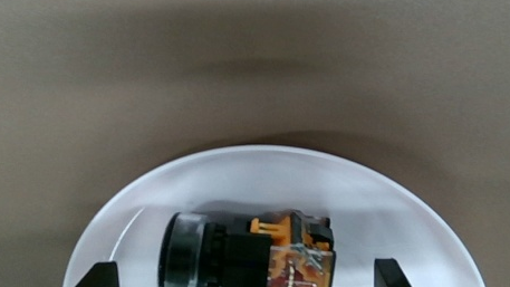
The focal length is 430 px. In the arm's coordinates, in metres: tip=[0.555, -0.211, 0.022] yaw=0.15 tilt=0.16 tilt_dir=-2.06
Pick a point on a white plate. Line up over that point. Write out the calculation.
White plate: pixel (379, 220)
Going straight down, the gripper lands at: (246, 266)
Gap right in the image ≈ 0.054 m
Gap up in the image ≈ 0.007 m
Image right, in the arm's axes = (cos(yaw), sin(yaw)) = (cos(0.15), sin(0.15)) = (0.989, 0.149)
Image up, in the arm's axes = (-sin(yaw), cos(yaw)) = (-0.149, 0.989)
Move = gap right · image right + gap up · image up = 0.054 · (0.989, 0.149) + 0.007 · (-0.149, 0.989) = (0.052, 0.015) m
Target = tip + move = (0.555, -0.211) + (0.052, 0.015) = (0.607, -0.196) m
Distance to move = √(0.052² + 0.015²) = 0.054 m
Lined up to begin with (within 0.02 m)? 0.054 ≥ 0.02, so no
